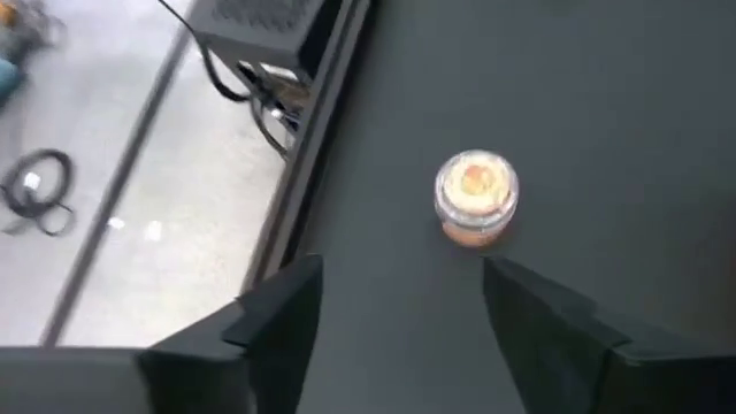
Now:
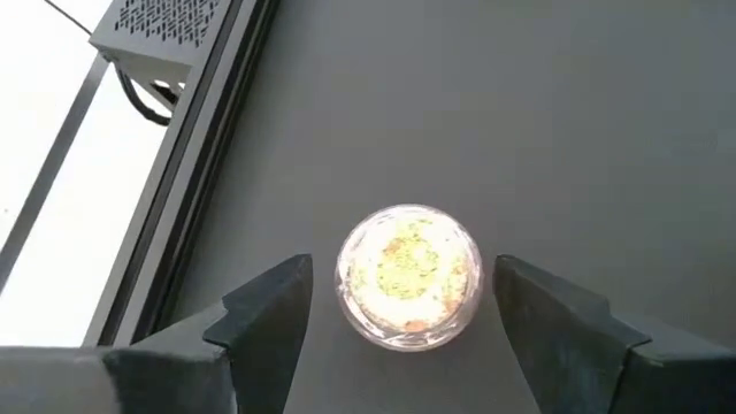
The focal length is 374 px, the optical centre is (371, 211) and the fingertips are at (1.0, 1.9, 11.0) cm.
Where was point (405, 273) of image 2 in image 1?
[475, 184]
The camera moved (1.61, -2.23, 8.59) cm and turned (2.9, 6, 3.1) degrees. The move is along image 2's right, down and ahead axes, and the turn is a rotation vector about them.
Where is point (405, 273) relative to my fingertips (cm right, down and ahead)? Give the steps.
Match in image 1: (475, 184)
Lens distortion: small
Corrected for the turn = (475, 184) rotated by (-2.9, -6, -3.1) degrees = (433, 199)
Disparity in y = 199 - 273 = -74 px
Pixels from centre = 199 - 211 = -12 px
Depth = (focal length * move down - pixels from centre * move ahead) / disparity = (374 * (-2.23) - (-12) * 8.59) / (-74) = (-834.02 - (-103.08)) / (-74) = -730.94 / (-74) = 9.9 cm
Right of the camera = (x - centre x) * depth / focal length = (405 - 371) * 9.9 / 374 = 0.9 cm
Down from the camera = (y - centre y) * depth / focal length = (273 - 211) * 9.9 / 374 = 1.6 cm
Offset = (right, down, depth) - fingertips = (0.9, 1.6, 9.9) - (1.0, 1.9, 11.0) = (-0.1, -0.3, -1.1) cm
Would closing now pinch that exact spot? yes
